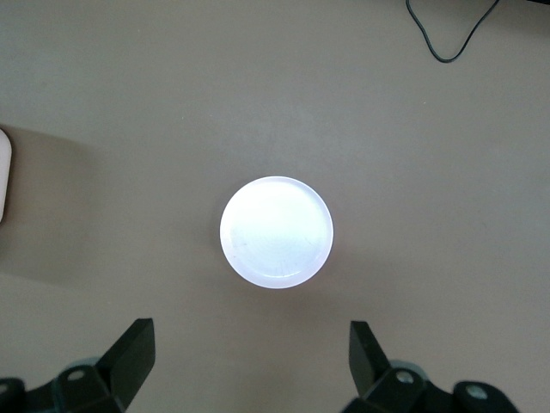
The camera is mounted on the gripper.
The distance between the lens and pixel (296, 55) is 540 millimeters.
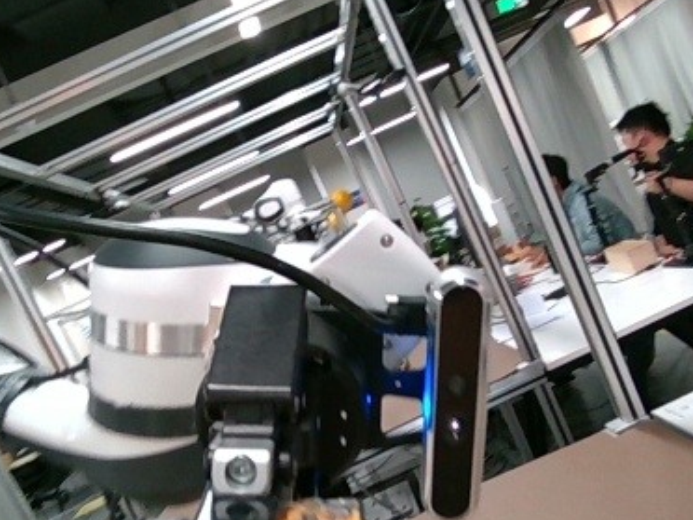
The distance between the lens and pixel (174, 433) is 354 millimeters.
